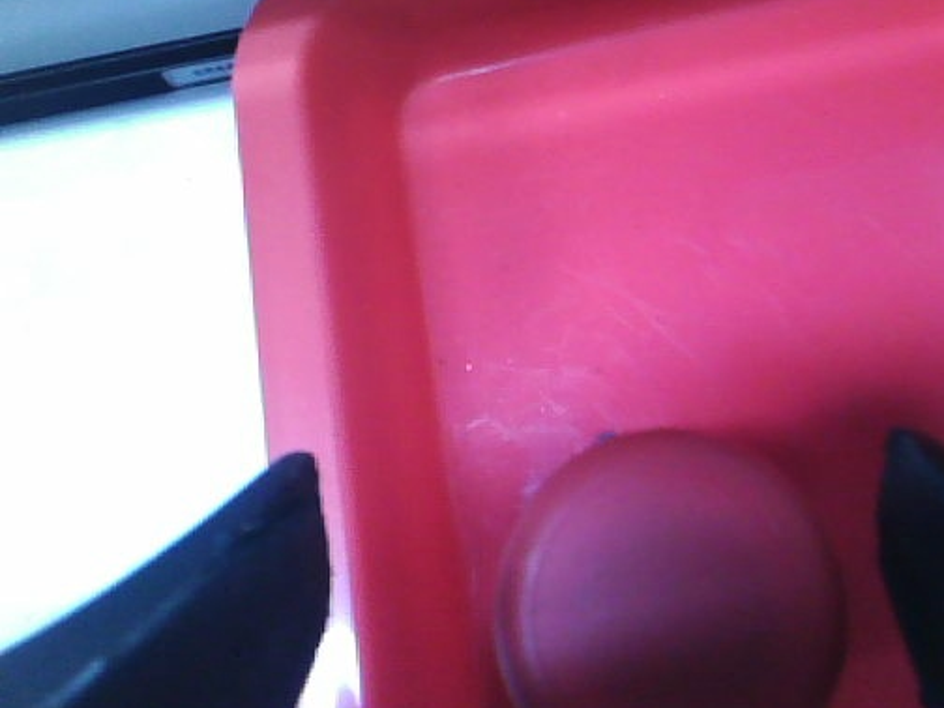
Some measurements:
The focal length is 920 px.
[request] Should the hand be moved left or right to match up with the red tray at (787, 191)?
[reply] Right.
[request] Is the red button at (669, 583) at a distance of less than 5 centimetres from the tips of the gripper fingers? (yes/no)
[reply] Yes.
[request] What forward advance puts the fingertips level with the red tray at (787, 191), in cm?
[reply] 8 centimetres.
